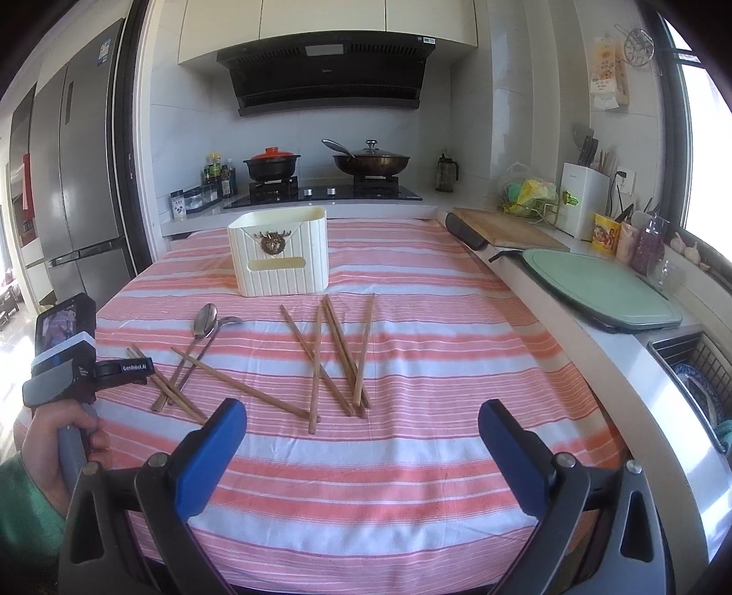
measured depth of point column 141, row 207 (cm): 72.8
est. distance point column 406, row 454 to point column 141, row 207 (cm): 110.7
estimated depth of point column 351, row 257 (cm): 59.0
